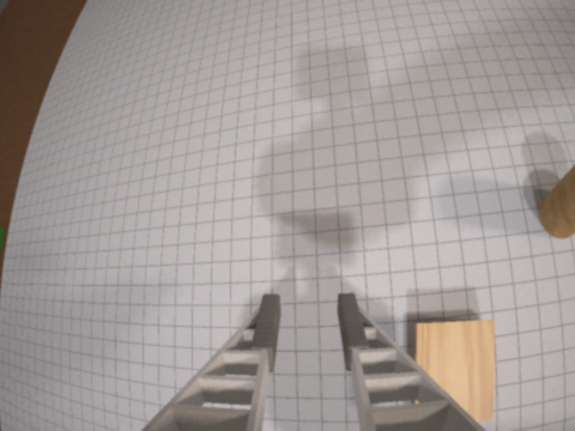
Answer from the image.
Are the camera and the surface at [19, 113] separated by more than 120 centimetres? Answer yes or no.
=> Yes.
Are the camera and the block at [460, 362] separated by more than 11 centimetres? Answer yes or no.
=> Yes.
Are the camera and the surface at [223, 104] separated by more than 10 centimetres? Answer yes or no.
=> Yes.
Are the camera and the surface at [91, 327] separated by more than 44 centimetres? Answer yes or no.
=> No.
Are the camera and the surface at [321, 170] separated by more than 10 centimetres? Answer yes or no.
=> Yes.
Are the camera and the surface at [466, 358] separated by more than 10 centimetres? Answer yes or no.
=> Yes.
